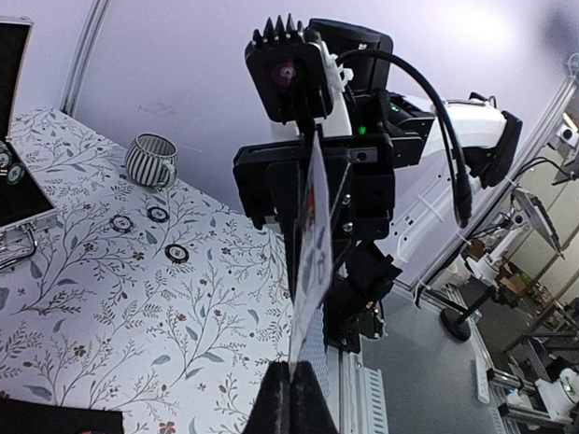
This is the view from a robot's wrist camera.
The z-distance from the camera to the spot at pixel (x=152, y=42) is 58.6 centimeters.
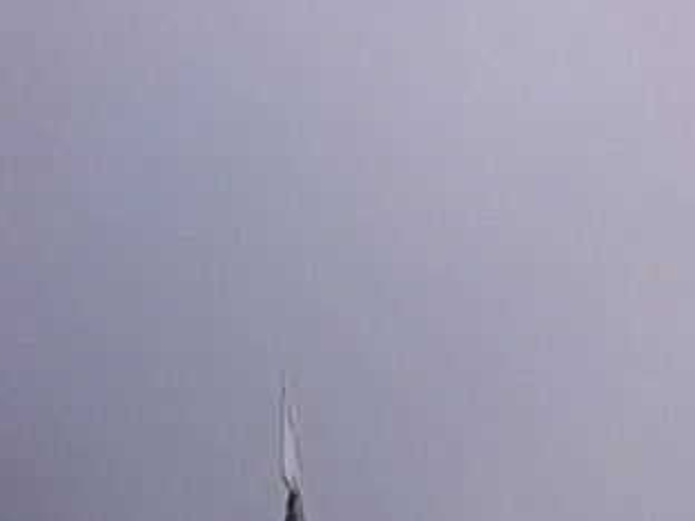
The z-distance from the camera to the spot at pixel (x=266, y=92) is 58.1 centimeters.
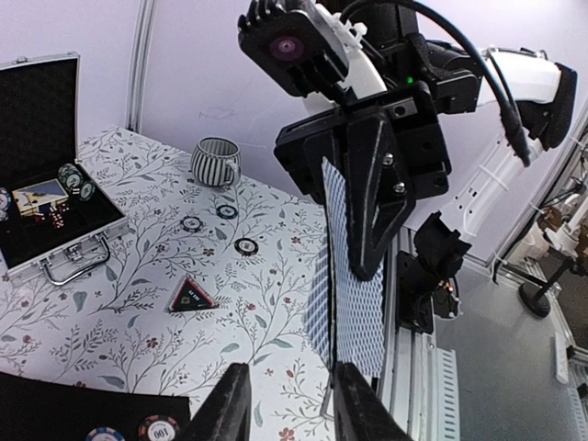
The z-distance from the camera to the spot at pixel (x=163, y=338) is 33.2 centimeters.
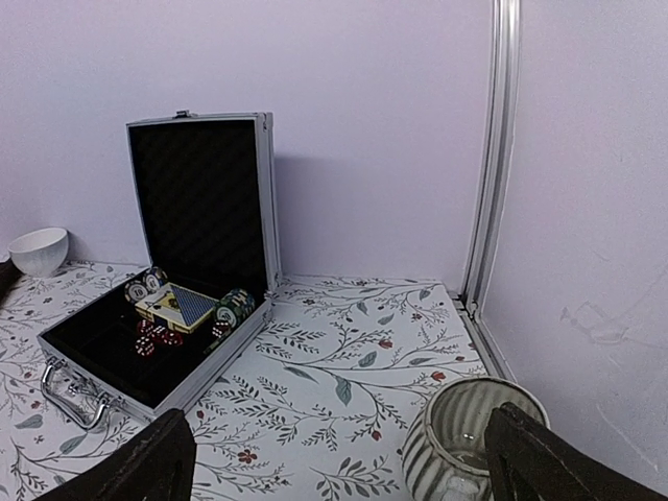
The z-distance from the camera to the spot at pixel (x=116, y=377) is 25.4 centimeters.
